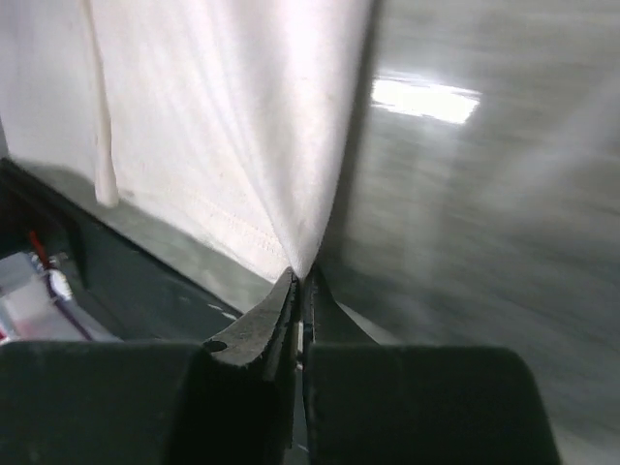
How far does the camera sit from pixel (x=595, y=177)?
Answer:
8.4 centimetres
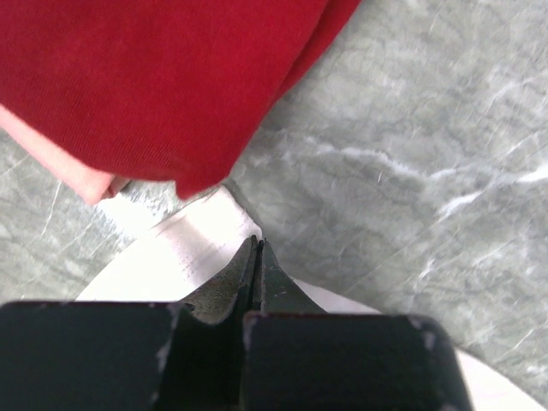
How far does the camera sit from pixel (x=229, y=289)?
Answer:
8.9 centimetres
